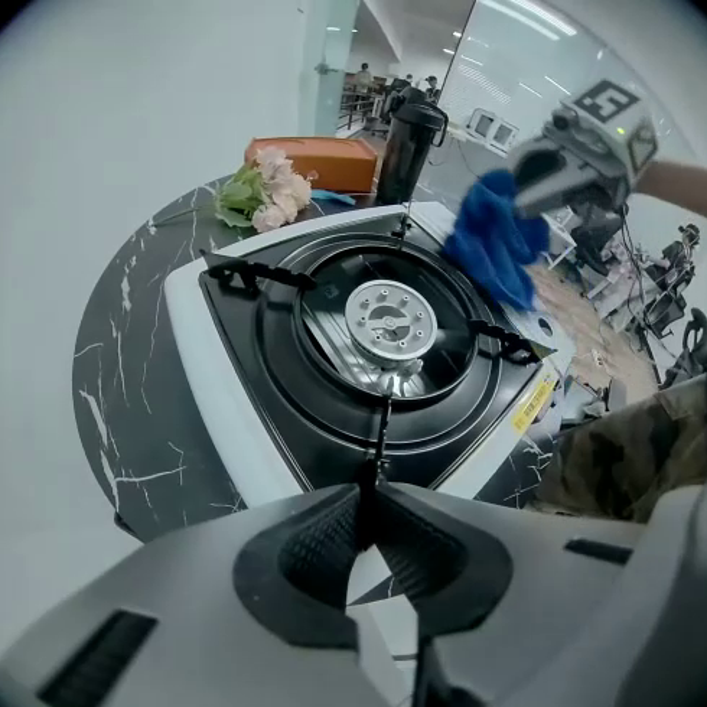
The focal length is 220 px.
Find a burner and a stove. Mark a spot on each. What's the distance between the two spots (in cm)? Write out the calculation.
Burner: pixel (385, 319), depth ≈ 15.2 cm
Stove: pixel (274, 378), depth ≈ 12.0 cm
Offset across the image ≈ 7.9 cm
Depth offset = 15.2 - 12.0 = 3.2 cm
Distance = sqrt(offset across the image^2 + depth offset^2) = sqrt(7.9^2 + 3.2^2) = 8.5 cm
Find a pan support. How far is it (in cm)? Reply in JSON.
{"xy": [385, 433], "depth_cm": 13.1}
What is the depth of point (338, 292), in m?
0.154
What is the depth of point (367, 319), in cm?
14.9
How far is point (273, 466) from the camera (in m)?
0.103
